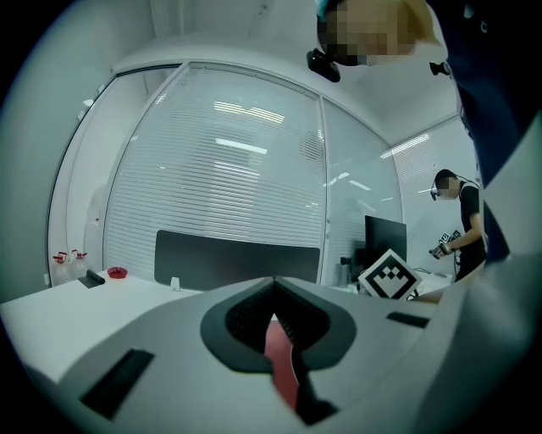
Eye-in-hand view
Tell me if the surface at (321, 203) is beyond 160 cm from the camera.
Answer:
No
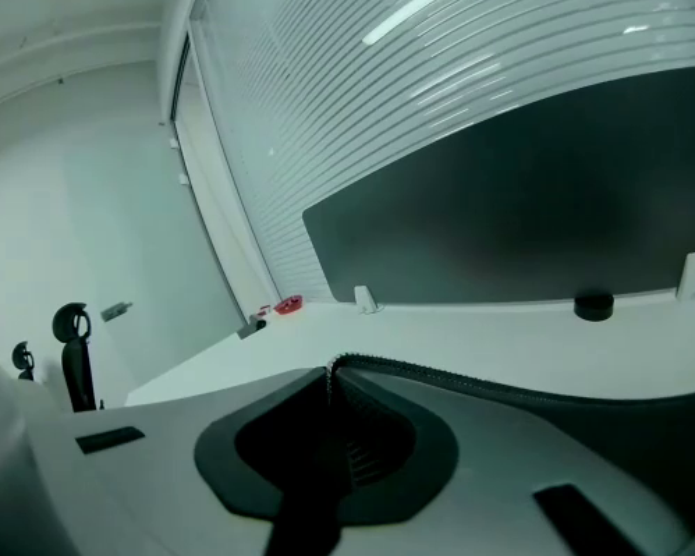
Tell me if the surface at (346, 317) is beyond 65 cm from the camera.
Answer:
No
